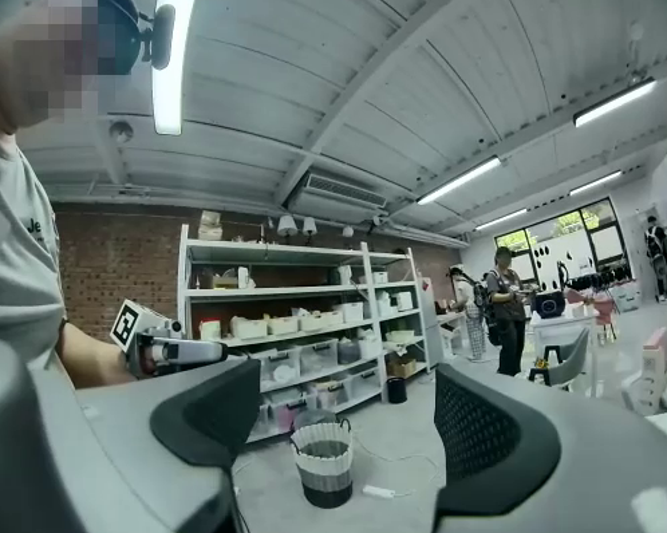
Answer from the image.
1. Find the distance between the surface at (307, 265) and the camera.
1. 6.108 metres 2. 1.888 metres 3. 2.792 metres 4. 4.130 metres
3. 2.792 metres
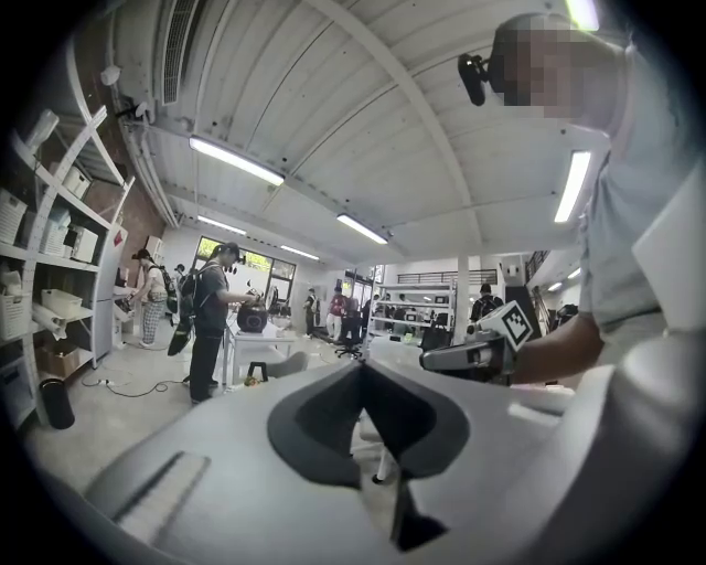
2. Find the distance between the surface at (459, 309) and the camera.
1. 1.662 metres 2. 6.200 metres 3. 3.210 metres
3. 3.210 metres
